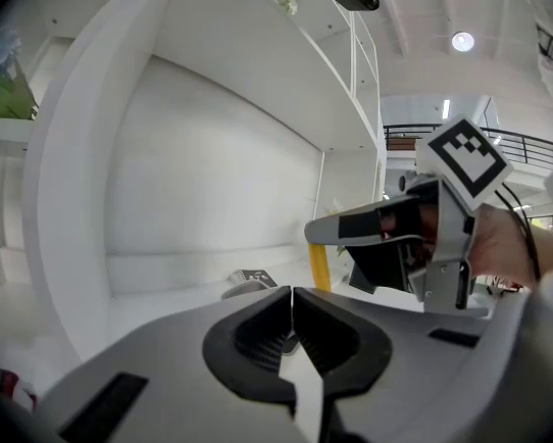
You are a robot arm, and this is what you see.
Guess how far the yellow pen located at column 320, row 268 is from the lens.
15.4 cm
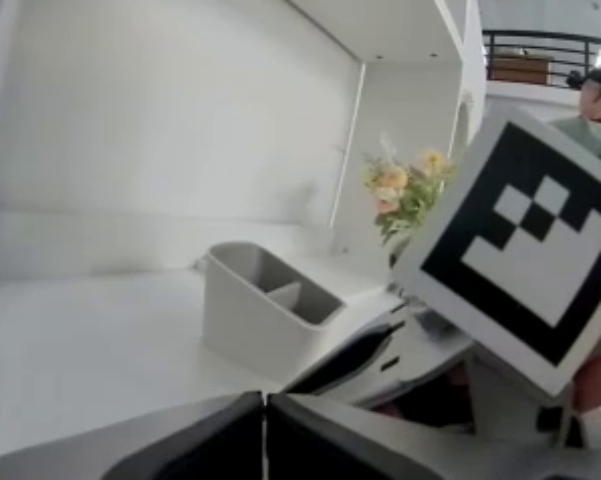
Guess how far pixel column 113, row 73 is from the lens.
31.7 cm
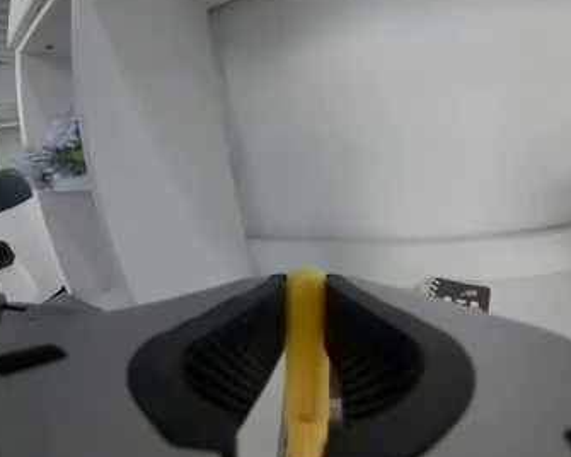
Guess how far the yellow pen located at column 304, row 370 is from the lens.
11.8 cm
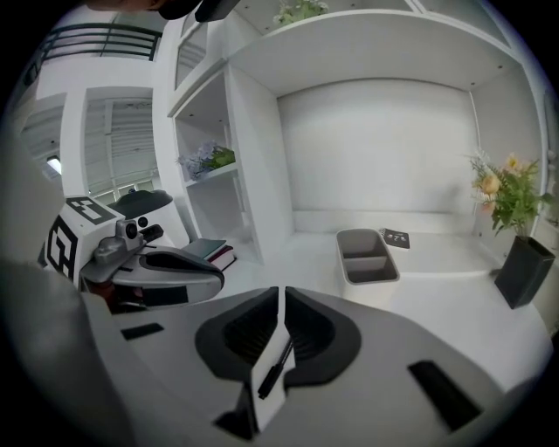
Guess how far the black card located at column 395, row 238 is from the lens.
30.4 cm
